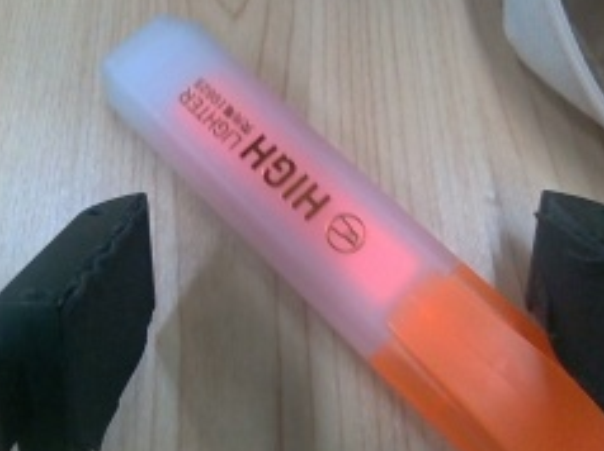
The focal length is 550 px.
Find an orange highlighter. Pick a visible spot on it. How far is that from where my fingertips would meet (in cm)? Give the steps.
Where the fingertips would meet: pixel (337, 226), depth ≈ 11.2 cm
Orange highlighter: pixel (450, 340), depth ≈ 8.9 cm
Ahead = object depth − fingertip depth = 8.9 − 11.2 = -2.3 cm
Right of the fingertips ≈ 1.6 cm
Down from the fingertips ≈ 1.7 cm
Distance = √(ahead² + right² + down²) = √((-2.3)² + 1.6² + 1.7²) = 3.3 cm
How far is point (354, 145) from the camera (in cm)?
11.8
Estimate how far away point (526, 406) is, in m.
0.07
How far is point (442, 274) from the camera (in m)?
0.09
